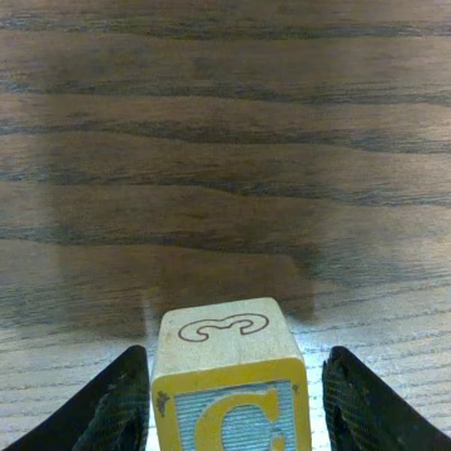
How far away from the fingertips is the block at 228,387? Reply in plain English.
The straight-line distance between the gripper tips and the block at 228,387 is 1.8 cm.

